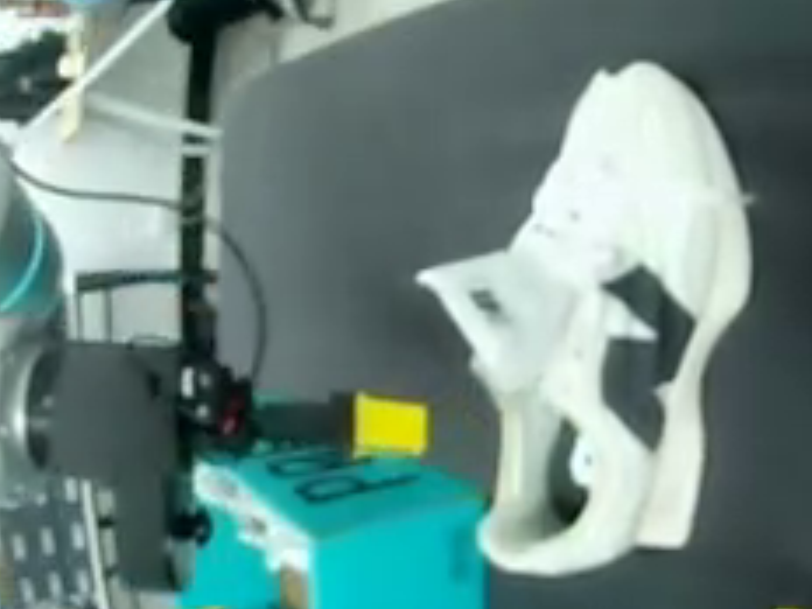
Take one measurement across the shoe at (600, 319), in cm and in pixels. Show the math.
Physical size ~ 24.0 cm
Opposite edges: (560, 143), (651, 542)
Apparent size = sqrt((651 - 560)**2 + (542 - 143)**2) = 409 px
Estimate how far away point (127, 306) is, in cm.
295.8
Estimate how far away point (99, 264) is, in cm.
282.7
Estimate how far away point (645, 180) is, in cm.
37.9
